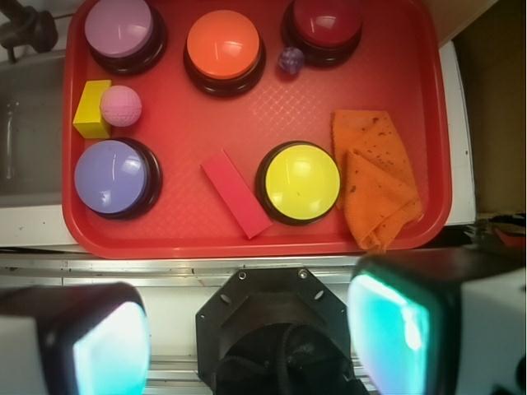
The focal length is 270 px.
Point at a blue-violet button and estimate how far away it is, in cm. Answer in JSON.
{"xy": [112, 174], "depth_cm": 25.4}
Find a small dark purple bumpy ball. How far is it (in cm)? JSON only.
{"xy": [291, 58], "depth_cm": 27.3}
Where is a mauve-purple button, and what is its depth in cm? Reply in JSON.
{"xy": [120, 30], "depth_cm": 25.9}
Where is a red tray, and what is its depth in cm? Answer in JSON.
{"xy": [165, 243], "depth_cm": 28.4}
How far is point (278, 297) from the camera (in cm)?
25.1
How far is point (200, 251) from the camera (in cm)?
28.0
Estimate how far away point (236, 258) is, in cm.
28.2
